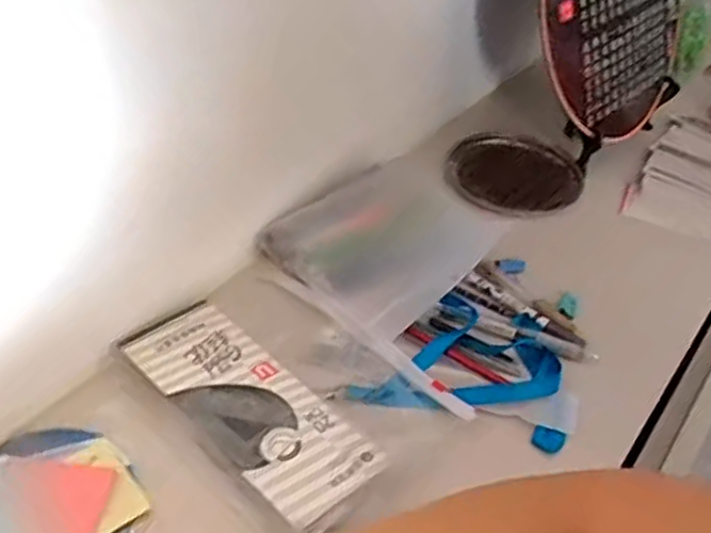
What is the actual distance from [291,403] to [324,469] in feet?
0.21

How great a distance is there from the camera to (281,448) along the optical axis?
0.47m

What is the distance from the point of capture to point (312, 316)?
0.58 metres

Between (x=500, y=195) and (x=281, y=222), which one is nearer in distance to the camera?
(x=281, y=222)

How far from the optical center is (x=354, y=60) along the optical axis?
2.294 feet

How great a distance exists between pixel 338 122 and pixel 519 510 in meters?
0.52

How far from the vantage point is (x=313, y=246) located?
24.00 inches

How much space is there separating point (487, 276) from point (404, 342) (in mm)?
122

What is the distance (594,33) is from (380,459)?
46.3 centimetres

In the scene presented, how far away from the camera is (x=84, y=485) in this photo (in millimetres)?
453

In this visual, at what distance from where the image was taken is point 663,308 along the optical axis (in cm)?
71.4

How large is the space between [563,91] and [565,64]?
0.03 meters

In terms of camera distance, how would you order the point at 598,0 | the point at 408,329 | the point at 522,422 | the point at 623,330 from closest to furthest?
1. the point at 522,422
2. the point at 408,329
3. the point at 598,0
4. the point at 623,330

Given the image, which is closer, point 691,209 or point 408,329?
point 408,329

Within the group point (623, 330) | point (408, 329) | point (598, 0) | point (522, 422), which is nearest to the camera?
point (522, 422)

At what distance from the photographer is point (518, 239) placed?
2.372ft

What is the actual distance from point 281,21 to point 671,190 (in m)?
0.42

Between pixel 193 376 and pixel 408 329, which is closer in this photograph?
pixel 193 376

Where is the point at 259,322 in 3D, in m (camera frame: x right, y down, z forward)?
(-0.079, 0.046, 0.588)

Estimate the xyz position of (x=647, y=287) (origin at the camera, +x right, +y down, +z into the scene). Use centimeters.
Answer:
(29.6, 2.1, 71.3)

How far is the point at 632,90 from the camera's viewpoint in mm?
735

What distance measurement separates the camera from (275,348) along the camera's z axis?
56.6 cm

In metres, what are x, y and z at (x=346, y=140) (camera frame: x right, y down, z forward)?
(-0.009, -0.131, 0.752)
